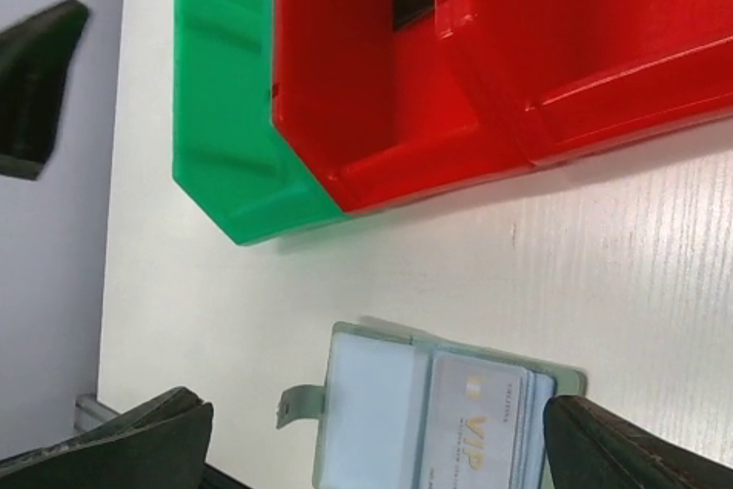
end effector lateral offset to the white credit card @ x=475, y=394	right: 4.7 cm
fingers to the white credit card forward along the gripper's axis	8.5 cm
